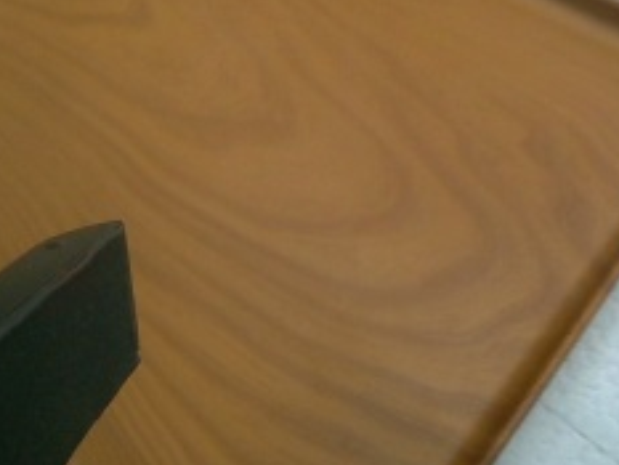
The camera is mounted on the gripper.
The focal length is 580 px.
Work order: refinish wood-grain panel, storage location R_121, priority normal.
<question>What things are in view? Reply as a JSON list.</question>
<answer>["brown wood-grain surface with a raised edge", "dark gripper finger", "pale grey surface"]</answer>
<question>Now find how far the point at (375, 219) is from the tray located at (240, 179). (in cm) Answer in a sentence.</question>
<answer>A string stretched from the tray located at (240, 179) to the point at (375, 219) would measure 5.3 centimetres.</answer>
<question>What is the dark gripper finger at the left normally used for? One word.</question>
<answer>Grasping</answer>
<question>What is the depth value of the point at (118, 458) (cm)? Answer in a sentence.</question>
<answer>In this image, the depth of the point at (118, 458) is roughly 17.6 centimetres.</answer>
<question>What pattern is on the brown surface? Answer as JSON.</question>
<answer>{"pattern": "wavy wood grain"}</answer>
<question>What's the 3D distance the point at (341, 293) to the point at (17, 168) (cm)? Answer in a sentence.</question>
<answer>The actual distance between the point at (341, 293) and the point at (17, 168) is close to 13.9 centimetres.</answer>
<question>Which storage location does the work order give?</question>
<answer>Location R_121</answer>
